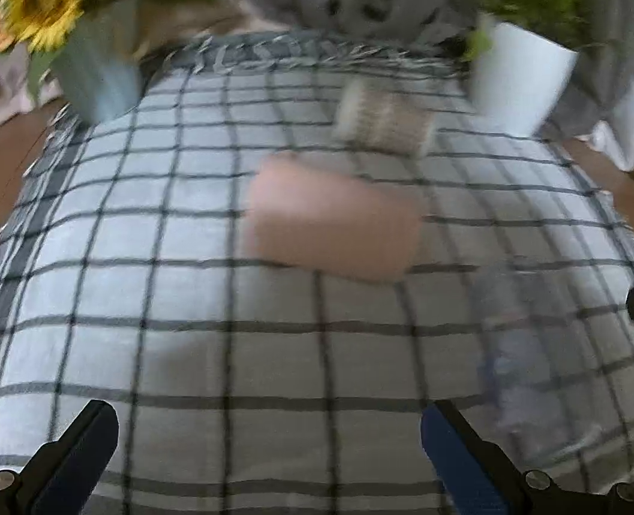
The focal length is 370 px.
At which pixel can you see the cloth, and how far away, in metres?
(214, 348), 0.220 metres

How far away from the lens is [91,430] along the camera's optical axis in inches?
3.01

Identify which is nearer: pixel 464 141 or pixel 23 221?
pixel 23 221

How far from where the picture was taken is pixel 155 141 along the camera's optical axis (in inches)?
14.49

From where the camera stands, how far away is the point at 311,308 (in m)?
0.24

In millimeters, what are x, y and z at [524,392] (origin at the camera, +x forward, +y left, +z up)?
(213, -146, -87)

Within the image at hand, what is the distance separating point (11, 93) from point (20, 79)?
33 millimetres

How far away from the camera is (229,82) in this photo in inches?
18.59

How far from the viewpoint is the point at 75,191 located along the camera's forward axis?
0.31m

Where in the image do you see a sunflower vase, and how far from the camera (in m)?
(97,66), 0.338 m

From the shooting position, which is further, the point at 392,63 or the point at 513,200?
the point at 392,63

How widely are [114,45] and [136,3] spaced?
6.0 centimetres

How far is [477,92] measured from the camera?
0.45 meters

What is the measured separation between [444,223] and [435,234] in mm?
18

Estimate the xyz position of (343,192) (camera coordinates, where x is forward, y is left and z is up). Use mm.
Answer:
(227, -17, 41)

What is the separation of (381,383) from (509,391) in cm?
9.3

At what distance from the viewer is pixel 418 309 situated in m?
0.25

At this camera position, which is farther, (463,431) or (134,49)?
(134,49)

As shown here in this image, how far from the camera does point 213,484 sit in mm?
166
